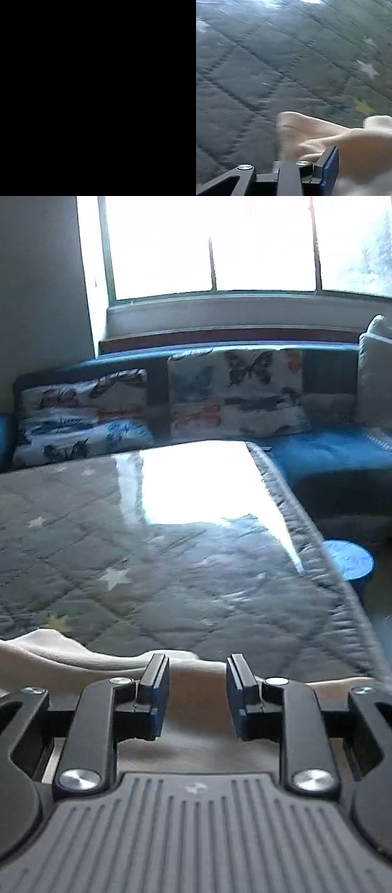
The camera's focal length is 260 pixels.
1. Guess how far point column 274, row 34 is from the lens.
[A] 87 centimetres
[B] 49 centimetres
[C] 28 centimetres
[C]
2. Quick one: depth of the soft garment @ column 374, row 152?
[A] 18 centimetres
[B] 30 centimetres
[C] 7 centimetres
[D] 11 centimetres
[A]
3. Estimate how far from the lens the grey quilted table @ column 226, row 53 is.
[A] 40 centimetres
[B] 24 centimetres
[B]
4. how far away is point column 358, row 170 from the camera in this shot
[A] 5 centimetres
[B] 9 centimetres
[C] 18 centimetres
[C]
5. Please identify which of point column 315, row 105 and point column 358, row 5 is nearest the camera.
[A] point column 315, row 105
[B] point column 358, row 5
[A]
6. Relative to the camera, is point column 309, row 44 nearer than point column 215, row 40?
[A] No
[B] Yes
[A]
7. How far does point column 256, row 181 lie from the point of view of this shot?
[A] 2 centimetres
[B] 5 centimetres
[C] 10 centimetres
[C]
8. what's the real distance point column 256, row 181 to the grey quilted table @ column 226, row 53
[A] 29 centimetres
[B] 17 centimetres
[B]
